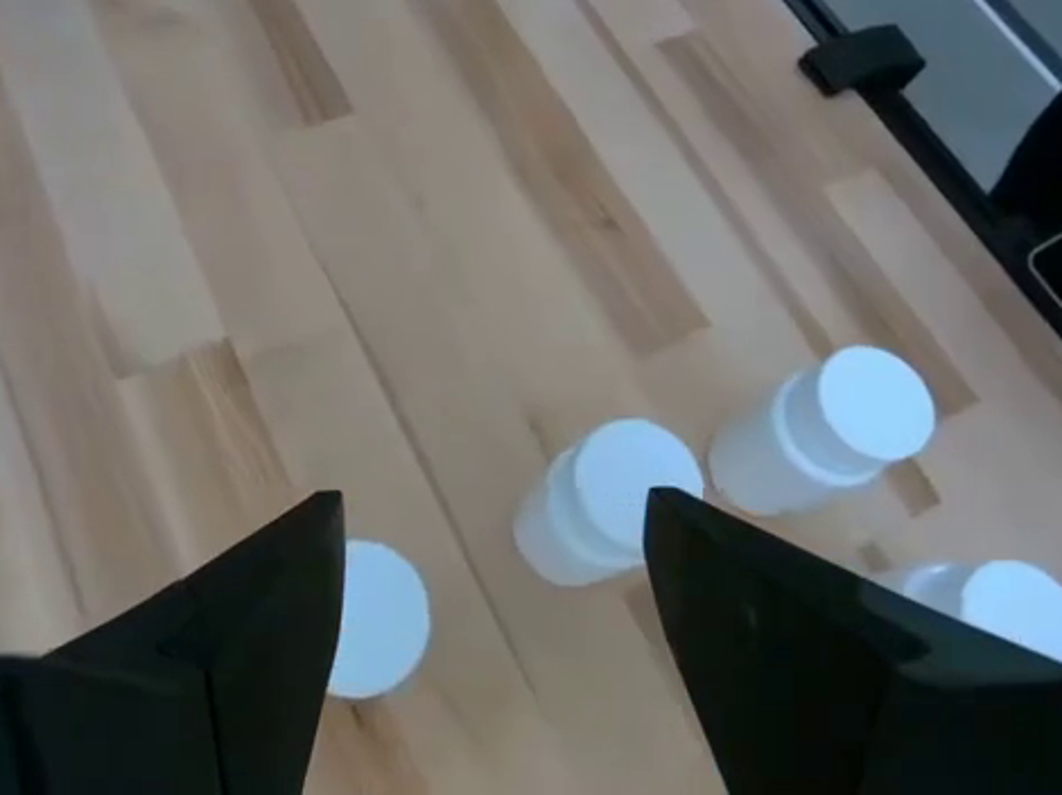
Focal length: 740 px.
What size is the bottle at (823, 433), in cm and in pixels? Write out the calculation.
Real size: about 7.6 cm
Opposite edges: (718, 491), (921, 380)
Apparent size = sqrt((921 - 718)^2 + (491 - 380)^2) = 231 px
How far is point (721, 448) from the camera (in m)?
0.266
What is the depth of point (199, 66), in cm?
32.0
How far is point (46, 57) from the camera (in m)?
0.314
